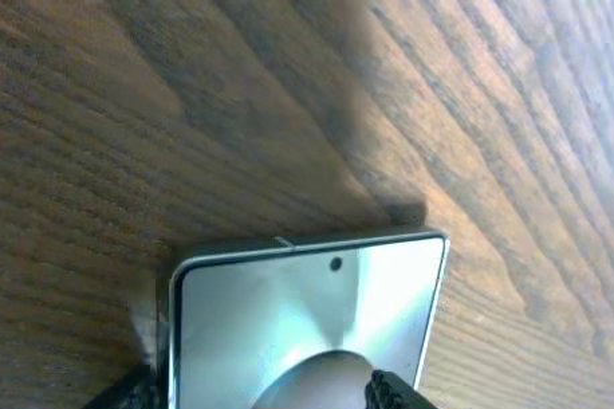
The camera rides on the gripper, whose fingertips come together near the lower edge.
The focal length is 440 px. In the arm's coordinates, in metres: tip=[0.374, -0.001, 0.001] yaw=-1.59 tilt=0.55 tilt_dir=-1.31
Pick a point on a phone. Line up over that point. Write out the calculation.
Phone: at (298, 302)
Where the gripper would land: (243, 381)
Error right in the picture ~ 0.014 m
Error up in the picture ~ 0.017 m
Picture right, in the arm's axes = (cos(yaw), sin(yaw)) = (cos(-1.59), sin(-1.59)) = (-0.019, -1.000)
Picture up, in the arm's axes = (-sin(yaw), cos(yaw)) = (1.000, -0.019)
Move = error right * picture right + error up * picture up = 0.014 * (-0.019, -1.000) + 0.017 * (1.000, -0.019) = (0.017, -0.014) m
Goal = tip + move = (0.374, -0.001) + (0.017, -0.014) = (0.391, -0.015) m
Distance to move = sqrt(0.017**2 + (-0.014)**2) = 0.022 m
Already lined up (within 0.02 m)? 0.022 >= 0.02, so no
